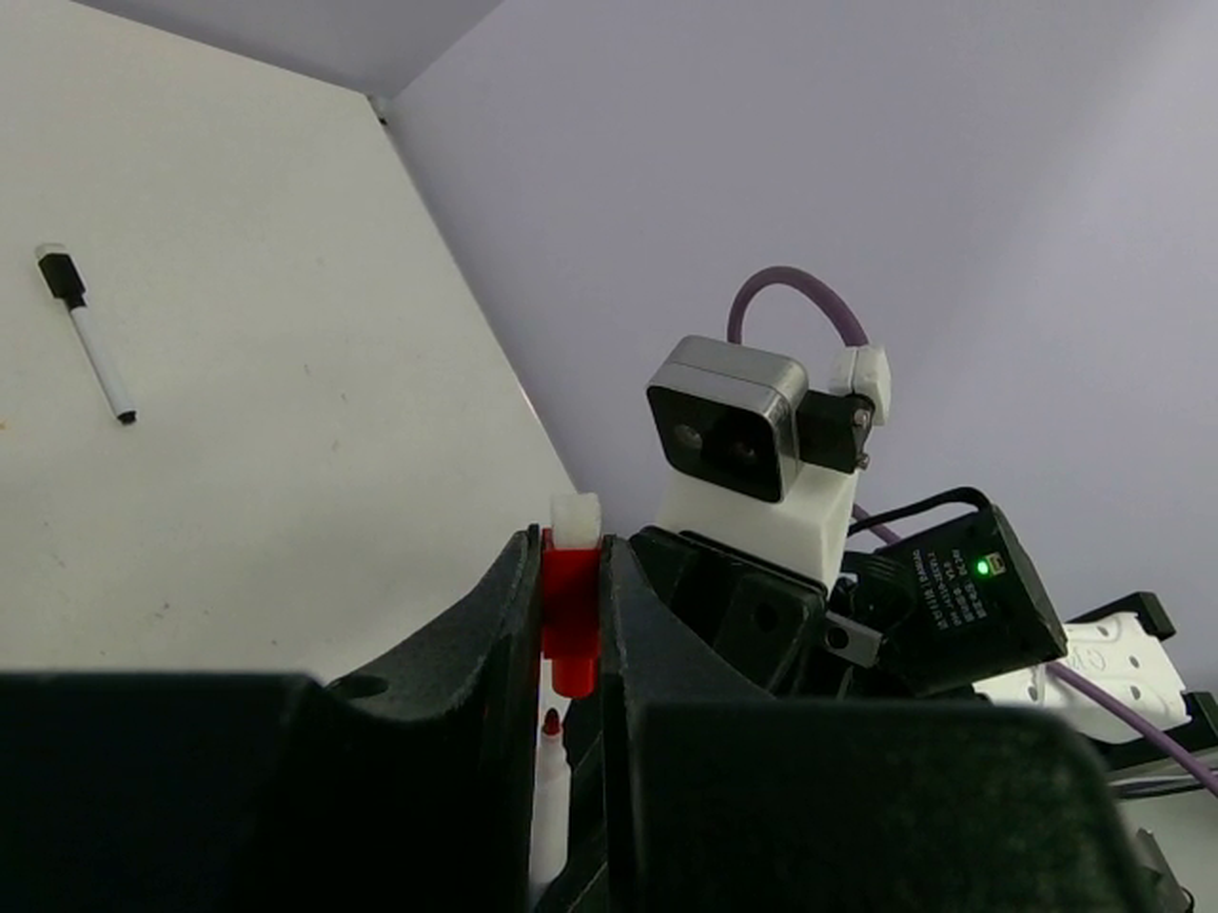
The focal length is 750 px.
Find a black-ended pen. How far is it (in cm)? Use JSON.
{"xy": [65, 284], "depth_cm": 42.0}
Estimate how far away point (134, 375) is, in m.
0.44
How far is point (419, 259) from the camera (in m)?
0.77
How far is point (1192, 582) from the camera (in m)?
0.71
